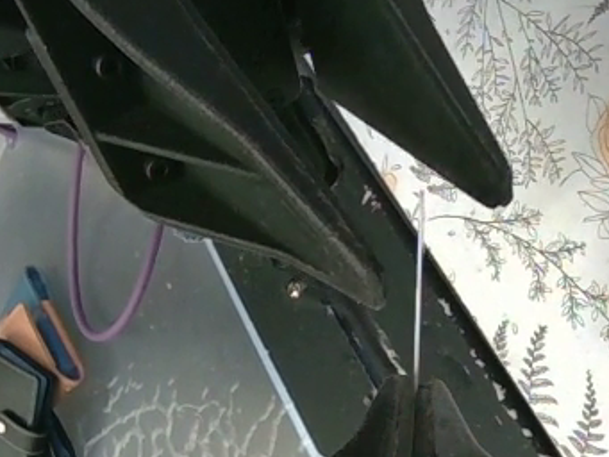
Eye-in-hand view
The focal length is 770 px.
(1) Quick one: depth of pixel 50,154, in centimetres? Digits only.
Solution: 70.7
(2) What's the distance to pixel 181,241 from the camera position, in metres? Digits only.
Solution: 0.541
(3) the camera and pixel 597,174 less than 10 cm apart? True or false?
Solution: False.
